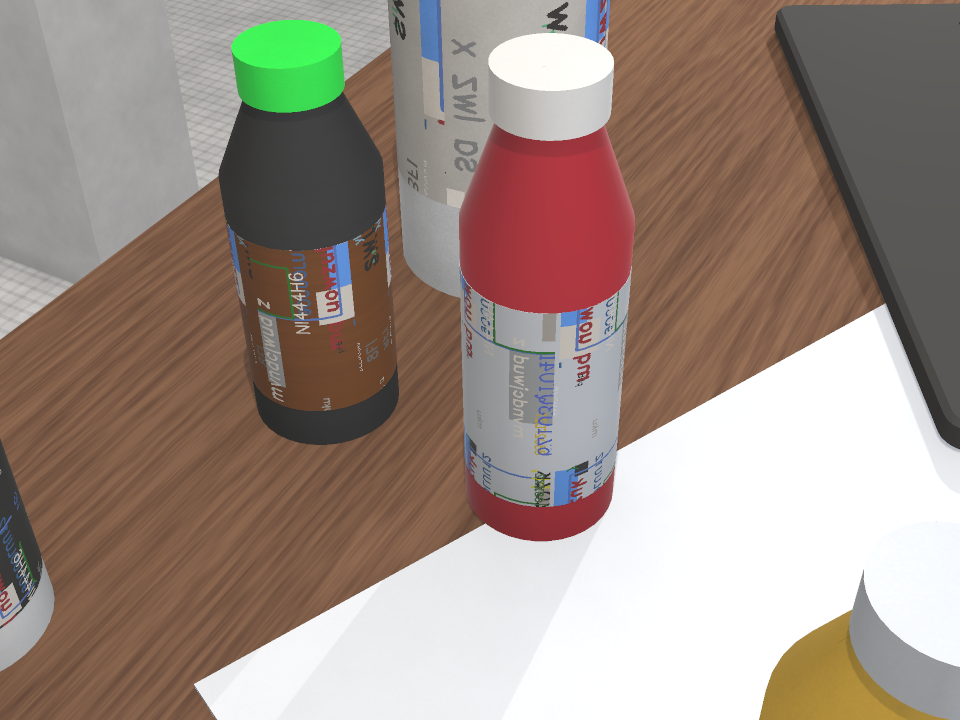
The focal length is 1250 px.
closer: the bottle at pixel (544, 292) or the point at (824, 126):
The bottle at pixel (544, 292)
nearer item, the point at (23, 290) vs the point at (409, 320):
The point at (409, 320)
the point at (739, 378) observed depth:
43.2 centimetres
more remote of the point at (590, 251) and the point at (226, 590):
The point at (226, 590)
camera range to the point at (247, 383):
43.2 centimetres
